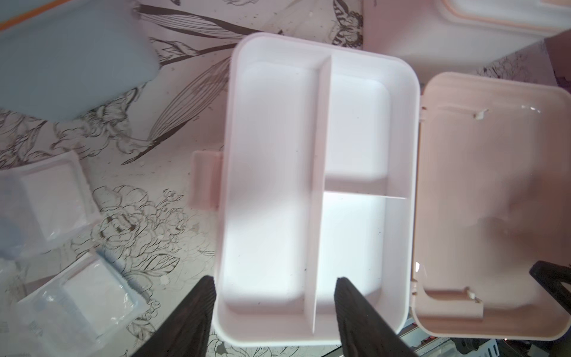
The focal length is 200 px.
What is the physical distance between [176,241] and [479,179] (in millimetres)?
331

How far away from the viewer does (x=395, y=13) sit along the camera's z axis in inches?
9.21

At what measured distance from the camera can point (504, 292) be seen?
0.184 metres

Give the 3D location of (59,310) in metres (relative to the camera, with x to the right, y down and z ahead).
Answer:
(-0.254, 0.150, 0.234)

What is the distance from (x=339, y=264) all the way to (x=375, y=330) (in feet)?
0.367

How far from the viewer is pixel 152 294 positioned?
25.4cm

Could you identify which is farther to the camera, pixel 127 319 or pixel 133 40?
pixel 127 319

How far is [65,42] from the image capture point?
6.11 inches

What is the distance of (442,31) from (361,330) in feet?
0.829

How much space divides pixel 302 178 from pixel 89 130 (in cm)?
27.3

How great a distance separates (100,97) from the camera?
0.773 ft

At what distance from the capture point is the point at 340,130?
0.171m

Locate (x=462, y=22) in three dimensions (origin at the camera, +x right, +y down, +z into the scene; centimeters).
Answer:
(16.7, -12.7, 17.8)

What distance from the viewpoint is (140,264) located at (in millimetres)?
253

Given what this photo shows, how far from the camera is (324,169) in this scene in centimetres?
15.3

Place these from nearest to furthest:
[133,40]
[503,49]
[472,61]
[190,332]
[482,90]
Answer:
[190,332]
[482,90]
[133,40]
[503,49]
[472,61]

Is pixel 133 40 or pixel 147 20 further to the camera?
pixel 147 20
